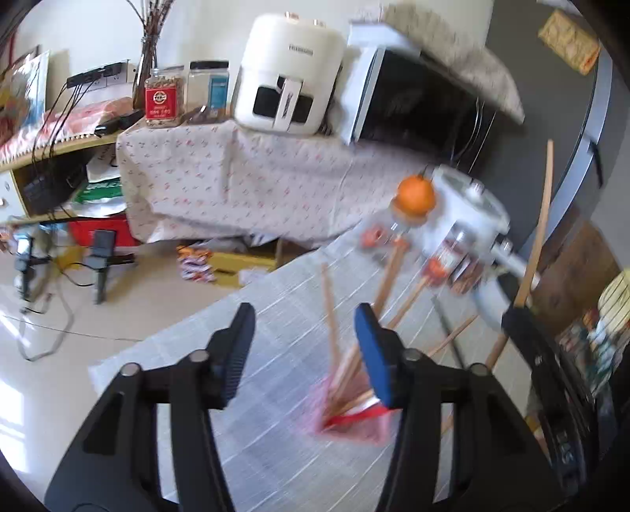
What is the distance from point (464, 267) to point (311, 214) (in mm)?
414

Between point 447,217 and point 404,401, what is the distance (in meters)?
0.494

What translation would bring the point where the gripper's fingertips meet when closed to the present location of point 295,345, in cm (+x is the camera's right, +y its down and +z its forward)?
(-1.2, 10.5, 19.9)

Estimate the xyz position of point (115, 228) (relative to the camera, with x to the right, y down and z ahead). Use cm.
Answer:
(-60.2, -6.4, 59.7)

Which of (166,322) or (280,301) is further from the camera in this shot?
(166,322)

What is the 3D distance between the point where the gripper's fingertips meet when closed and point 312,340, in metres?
0.233

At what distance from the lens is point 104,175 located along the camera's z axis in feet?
1.610

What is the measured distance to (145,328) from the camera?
51.8 cm

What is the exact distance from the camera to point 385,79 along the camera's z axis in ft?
1.332

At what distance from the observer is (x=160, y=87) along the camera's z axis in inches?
14.48

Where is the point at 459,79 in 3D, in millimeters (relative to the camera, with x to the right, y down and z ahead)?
(397, -431, 406)

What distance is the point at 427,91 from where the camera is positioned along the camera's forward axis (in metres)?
0.435

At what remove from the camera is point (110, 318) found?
49.7cm

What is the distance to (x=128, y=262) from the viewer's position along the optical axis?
589 mm

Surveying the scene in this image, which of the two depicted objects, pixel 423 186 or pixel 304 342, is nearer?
pixel 304 342

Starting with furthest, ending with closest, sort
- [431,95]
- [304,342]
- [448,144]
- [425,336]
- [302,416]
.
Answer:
[448,144] > [431,95] > [425,336] > [304,342] > [302,416]

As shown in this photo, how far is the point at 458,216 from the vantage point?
0.435m

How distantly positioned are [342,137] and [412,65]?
25.9 centimetres

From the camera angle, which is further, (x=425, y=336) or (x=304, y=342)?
(x=425, y=336)

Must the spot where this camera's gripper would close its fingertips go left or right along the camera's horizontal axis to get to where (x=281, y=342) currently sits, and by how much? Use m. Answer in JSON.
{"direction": "left", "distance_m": 0.032}

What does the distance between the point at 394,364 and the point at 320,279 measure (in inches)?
13.93

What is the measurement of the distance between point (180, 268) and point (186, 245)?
132mm

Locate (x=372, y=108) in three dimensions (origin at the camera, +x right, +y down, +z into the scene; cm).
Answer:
(15.0, -30.9, 45.5)

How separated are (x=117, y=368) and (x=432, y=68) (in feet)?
2.700

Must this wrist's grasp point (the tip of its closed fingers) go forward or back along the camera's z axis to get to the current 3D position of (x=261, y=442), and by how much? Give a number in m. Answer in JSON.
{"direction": "forward", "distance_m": 0.090}

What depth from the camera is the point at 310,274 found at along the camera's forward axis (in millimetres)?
433

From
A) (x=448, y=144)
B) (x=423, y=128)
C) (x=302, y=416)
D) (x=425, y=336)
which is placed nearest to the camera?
(x=302, y=416)
